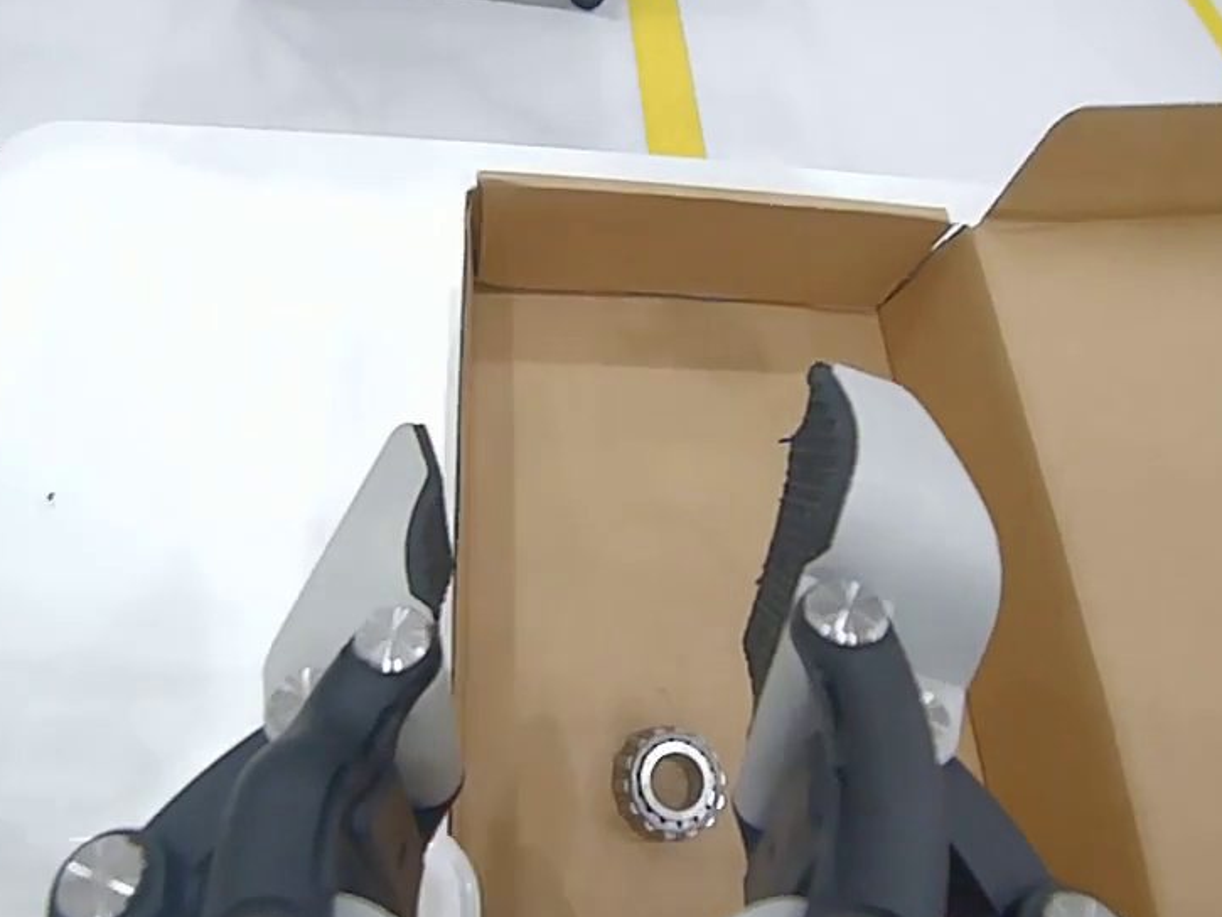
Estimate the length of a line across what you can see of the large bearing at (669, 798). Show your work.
Physical size ≈ 3.6 cm
Opposite edges: (669, 729), (669, 840)
Size in pixels = 840 − 729 = 111 px
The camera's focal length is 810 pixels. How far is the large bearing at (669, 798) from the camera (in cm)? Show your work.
Distance from the camera = focal length × physical size ÷ size in pixels = 810 × 3.6 ÷ 111 = 26.3 cm
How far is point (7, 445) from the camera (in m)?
0.315
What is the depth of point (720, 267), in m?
0.365
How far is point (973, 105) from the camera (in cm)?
147.8
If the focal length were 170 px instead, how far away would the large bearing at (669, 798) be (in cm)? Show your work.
Distance from the camera = focal length × physical size ÷ size in pixels = 170 × 3.6 ÷ 111 = 5.5 cm
